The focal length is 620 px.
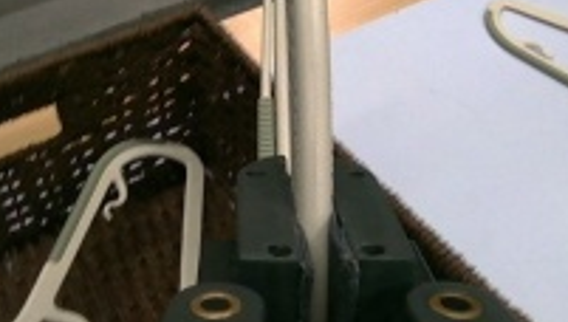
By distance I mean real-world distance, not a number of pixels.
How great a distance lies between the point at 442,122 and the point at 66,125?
0.888 ft

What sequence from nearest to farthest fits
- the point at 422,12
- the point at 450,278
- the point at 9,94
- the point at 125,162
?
1. the point at 450,278
2. the point at 9,94
3. the point at 125,162
4. the point at 422,12

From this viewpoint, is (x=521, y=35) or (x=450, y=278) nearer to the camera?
(x=450, y=278)

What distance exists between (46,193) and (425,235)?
0.224 metres

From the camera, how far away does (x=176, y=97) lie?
369 mm

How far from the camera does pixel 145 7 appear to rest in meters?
1.592

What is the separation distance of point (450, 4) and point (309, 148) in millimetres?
522

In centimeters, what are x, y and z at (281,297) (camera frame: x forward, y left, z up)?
(8.0, 0.1, -1.8)

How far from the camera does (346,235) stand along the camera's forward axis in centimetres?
8.5

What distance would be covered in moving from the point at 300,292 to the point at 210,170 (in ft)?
1.070

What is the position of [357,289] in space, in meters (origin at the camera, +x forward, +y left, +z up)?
(0.079, -0.009, -0.016)

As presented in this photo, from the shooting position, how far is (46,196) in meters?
0.353

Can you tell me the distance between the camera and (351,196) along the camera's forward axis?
9.5cm

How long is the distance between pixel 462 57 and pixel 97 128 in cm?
31.2

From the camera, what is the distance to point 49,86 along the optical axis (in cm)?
31.1

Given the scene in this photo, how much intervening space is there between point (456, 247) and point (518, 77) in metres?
0.185

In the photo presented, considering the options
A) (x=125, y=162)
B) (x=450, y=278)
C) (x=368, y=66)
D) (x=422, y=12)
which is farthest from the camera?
(x=422, y=12)

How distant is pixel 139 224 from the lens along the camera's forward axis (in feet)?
1.228

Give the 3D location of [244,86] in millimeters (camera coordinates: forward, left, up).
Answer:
(324, 22, 39)

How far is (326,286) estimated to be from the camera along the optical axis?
0.087 metres

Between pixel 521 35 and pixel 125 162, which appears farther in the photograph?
pixel 521 35

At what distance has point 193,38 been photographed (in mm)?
346
